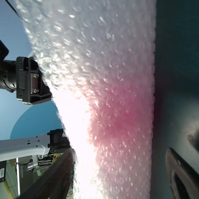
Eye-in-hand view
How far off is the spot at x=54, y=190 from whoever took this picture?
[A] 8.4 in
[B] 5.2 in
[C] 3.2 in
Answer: [C] 3.2 in
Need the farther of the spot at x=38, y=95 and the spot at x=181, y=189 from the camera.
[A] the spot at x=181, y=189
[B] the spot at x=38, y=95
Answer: [B] the spot at x=38, y=95
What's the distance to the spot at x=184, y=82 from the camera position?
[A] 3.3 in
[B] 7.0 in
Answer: [A] 3.3 in
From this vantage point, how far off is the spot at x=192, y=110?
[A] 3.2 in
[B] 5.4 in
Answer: [A] 3.2 in
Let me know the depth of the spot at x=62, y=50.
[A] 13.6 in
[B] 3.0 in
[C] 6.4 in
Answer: [B] 3.0 in
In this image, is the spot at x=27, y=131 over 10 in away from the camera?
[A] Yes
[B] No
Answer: [A] Yes
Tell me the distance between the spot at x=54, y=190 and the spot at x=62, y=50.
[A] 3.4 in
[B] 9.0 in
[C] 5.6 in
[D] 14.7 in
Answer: [A] 3.4 in
